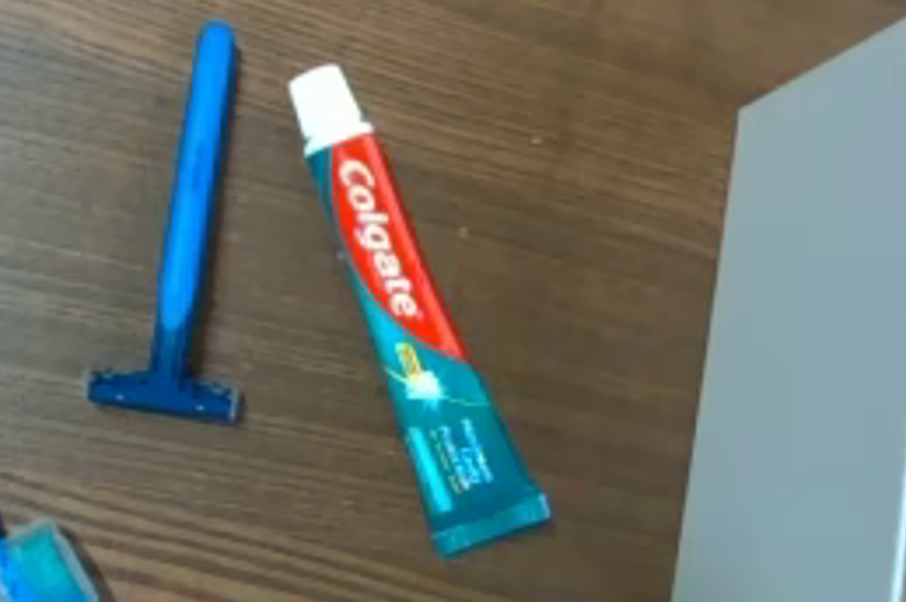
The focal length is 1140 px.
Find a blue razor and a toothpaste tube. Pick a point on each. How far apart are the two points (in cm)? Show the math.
Blue razor: at (162, 386), depth: about 31.6 cm
Toothpaste tube: at (480, 498), depth: about 32.8 cm
Gap across the image: about 9.5 cm
Depth gap = 32.8 - 31.6 = 1.2 cm
Straight-line distance = sqrt(gap across the image^2 + depth gap^2) = sqrt(9.5^2 + 1.2^2) = 9.6 cm
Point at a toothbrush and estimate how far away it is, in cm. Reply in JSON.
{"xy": [36, 579], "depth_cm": 30.2}
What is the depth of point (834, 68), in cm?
31.7
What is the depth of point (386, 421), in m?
0.336
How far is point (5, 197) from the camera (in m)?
0.322
